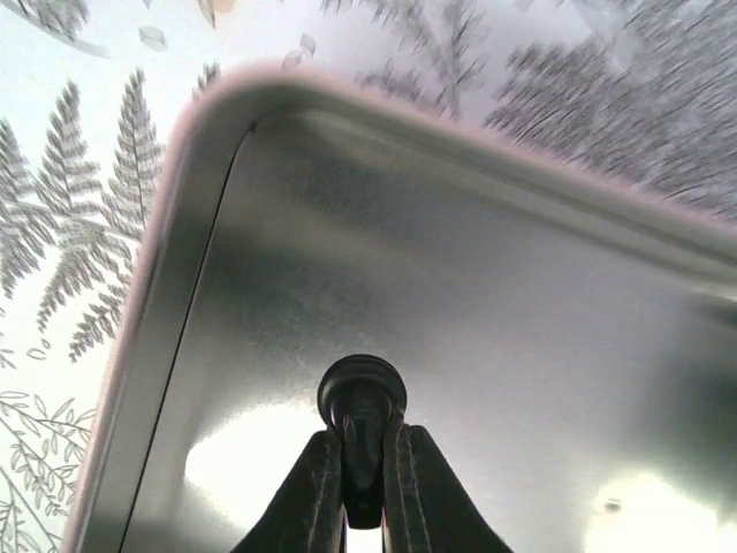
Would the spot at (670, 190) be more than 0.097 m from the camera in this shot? yes
